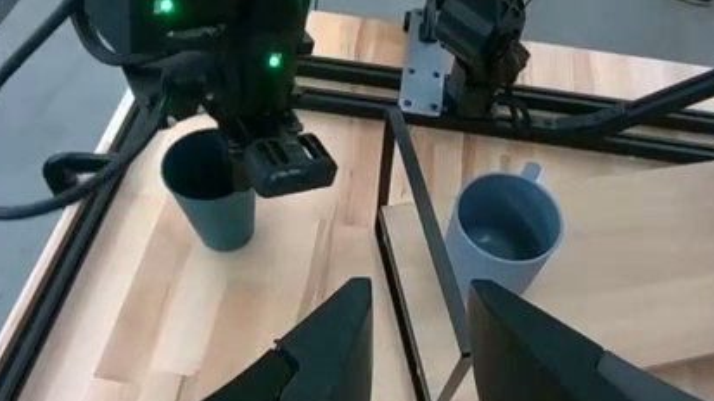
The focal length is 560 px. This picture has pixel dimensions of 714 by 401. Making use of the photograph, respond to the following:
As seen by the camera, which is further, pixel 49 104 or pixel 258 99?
pixel 49 104

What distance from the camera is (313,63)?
27.48 inches

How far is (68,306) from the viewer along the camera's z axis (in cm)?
51.8

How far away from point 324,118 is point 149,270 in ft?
0.852

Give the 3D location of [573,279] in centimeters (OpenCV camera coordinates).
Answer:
(19.8, 7.2, 50.7)

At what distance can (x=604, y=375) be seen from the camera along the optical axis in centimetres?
6.6

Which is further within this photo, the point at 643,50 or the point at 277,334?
the point at 643,50

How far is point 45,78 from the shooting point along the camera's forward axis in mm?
1828

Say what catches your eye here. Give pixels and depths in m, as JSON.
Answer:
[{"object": "table", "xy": [280, 277], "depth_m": 0.545}]

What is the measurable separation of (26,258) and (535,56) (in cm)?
135.6

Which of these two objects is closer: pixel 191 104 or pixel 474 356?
pixel 474 356

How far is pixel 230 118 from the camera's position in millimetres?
378

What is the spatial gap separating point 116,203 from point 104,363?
0.560 ft

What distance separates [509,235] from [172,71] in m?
0.313

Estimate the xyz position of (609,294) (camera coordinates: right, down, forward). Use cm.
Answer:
(22.9, 8.5, 49.9)

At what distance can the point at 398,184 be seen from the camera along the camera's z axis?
0.616m

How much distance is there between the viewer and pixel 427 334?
471 mm

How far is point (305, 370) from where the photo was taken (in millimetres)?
68
